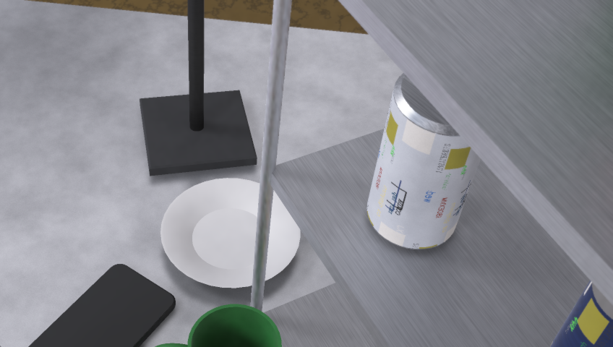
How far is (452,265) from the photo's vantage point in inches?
22.49

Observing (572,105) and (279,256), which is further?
(279,256)

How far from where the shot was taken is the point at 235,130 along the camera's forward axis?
36.67 inches

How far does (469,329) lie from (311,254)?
1.055 feet

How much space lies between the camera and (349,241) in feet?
1.89

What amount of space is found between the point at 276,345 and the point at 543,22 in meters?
0.38

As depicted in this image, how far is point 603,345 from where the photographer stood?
45.6 cm

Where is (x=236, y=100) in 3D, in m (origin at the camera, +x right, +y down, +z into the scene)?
(-0.083, -0.087, 0.965)

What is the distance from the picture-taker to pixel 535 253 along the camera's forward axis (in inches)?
23.06

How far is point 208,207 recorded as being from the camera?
2.829ft

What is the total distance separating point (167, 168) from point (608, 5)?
55.4 centimetres

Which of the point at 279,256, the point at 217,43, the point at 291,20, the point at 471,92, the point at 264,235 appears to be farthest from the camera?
the point at 291,20

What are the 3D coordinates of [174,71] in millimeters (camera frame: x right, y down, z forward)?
(-164, -126, 1011)

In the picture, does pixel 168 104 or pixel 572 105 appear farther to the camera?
pixel 168 104

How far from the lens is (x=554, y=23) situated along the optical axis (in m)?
0.42

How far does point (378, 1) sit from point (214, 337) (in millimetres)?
399

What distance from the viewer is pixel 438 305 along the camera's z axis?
0.55 meters

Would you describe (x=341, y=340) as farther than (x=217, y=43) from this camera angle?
No

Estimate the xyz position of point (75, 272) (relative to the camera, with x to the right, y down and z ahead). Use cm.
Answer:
(-22.7, 9.7, 80.0)

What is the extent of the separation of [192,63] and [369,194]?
12.69 inches

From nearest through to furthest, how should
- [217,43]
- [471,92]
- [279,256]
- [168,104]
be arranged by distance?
1. [471,92]
2. [279,256]
3. [168,104]
4. [217,43]

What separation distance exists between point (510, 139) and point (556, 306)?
23.6 cm

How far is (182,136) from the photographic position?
36.09 inches
